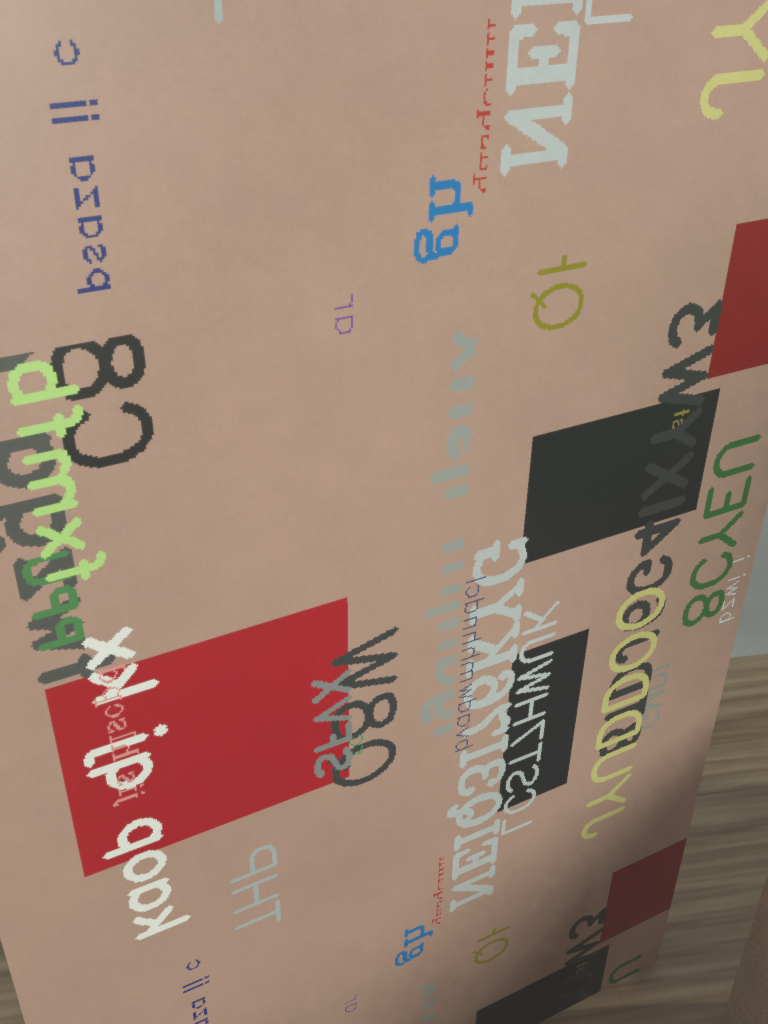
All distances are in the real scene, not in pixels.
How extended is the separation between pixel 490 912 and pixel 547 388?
0.154 m

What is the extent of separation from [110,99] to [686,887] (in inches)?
12.96

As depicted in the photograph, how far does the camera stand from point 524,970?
30.9 centimetres

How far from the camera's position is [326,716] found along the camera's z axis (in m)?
0.217

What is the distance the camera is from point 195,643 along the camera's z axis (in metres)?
0.192

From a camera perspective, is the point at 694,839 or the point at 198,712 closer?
the point at 198,712

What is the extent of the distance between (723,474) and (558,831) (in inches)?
4.14

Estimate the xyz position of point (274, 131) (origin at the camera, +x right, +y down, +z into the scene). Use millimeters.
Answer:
(-16, -54, 153)

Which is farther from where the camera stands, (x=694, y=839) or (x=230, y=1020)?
(x=694, y=839)

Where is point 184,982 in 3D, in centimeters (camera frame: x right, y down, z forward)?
(-4.4, 10.4, 23.8)

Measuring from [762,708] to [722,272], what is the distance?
28.9cm

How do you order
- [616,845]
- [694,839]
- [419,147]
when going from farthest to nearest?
[694,839]
[616,845]
[419,147]

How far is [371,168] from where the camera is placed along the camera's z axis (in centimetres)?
16.3

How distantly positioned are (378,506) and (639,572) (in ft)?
0.251

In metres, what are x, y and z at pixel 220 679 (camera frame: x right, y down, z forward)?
(-0.030, 0.031, 0.199)

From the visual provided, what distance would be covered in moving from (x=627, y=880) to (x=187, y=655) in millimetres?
179

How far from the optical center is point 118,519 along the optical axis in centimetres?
17.2

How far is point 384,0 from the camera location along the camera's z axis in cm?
15.1

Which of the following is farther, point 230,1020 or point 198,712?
point 230,1020

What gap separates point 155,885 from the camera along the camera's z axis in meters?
0.218

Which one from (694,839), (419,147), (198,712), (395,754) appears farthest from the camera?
(694,839)

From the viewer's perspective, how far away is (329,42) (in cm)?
15.0

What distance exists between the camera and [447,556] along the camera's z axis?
0.693 ft
